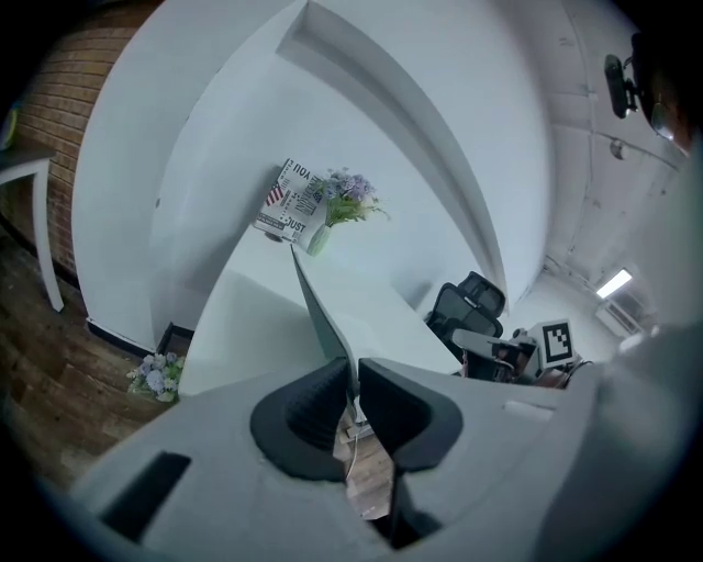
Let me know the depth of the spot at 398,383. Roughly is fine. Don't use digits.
three inches
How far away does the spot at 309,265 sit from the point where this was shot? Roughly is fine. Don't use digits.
twenty-one inches
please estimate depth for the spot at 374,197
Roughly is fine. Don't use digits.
twenty-two inches
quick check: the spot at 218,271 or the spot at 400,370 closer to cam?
the spot at 400,370
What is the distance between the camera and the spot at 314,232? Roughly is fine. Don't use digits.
twenty-five inches
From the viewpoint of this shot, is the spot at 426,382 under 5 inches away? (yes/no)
yes
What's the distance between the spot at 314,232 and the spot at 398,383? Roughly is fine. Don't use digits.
twenty-five inches
